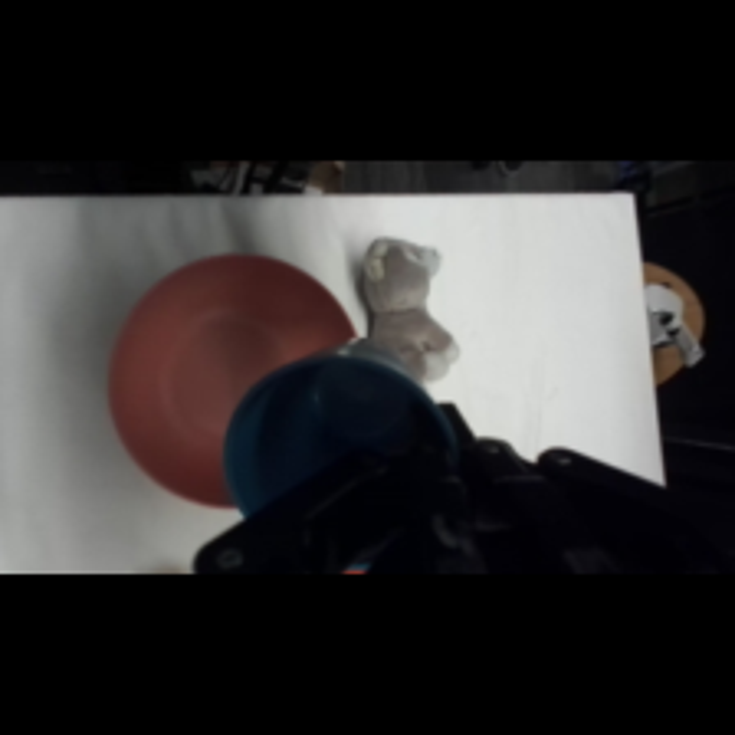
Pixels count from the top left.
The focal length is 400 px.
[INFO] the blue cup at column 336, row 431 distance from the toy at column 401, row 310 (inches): 6.8
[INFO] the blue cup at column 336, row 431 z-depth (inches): 8.0
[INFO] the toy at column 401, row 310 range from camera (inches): 13.7
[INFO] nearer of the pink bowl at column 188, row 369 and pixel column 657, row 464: pink bowl at column 188, row 369
